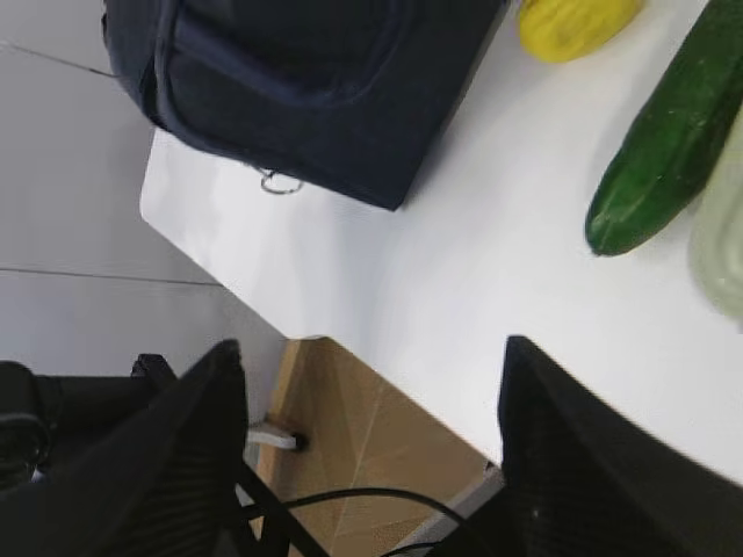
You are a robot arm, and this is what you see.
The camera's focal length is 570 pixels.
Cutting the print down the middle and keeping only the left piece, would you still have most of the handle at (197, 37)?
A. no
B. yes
B
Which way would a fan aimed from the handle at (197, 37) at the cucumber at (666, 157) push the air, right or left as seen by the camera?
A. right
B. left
A
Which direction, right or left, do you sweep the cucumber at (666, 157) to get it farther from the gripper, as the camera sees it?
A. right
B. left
A
